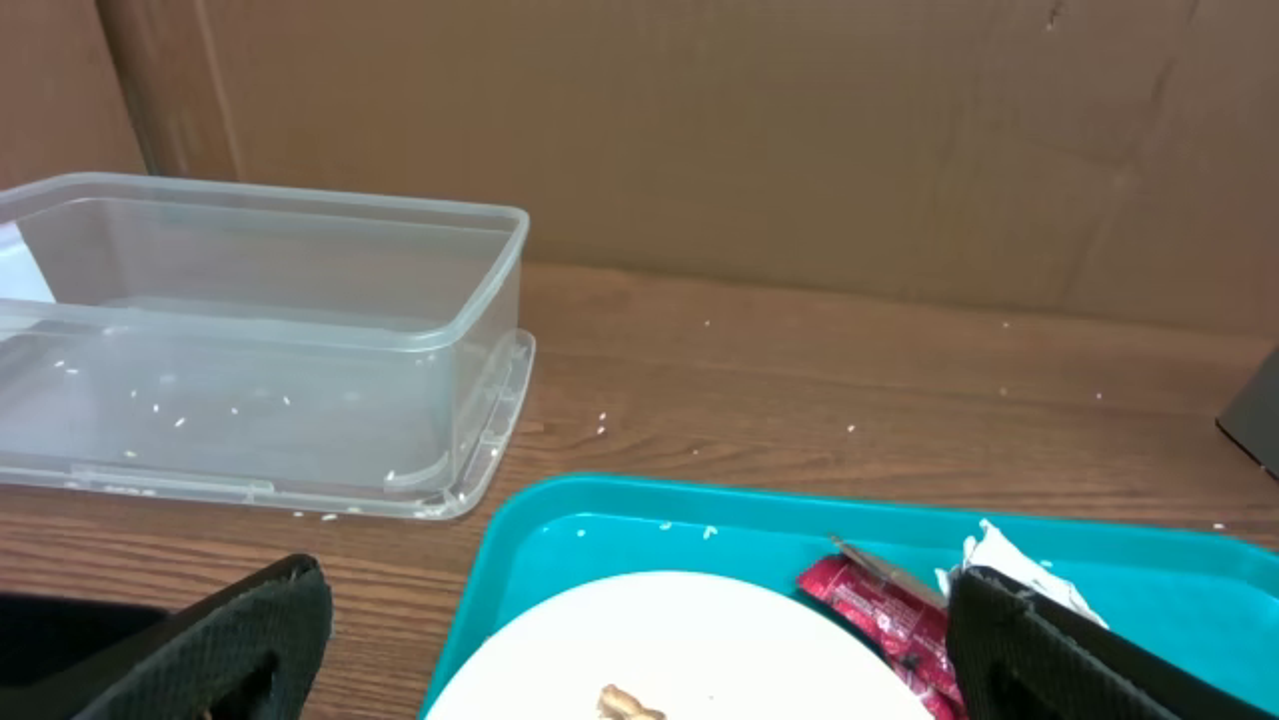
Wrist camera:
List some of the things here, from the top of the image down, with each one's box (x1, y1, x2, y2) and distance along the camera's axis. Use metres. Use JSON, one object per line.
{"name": "clear plastic container", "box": [0, 174, 534, 518], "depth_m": 0.286}
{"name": "blue plastic tray", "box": [422, 474, 1279, 714], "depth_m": 0.313}
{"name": "red candy wrapper", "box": [799, 546, 965, 720], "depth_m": 0.273}
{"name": "white round plate", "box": [428, 572, 929, 720], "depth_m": 0.260}

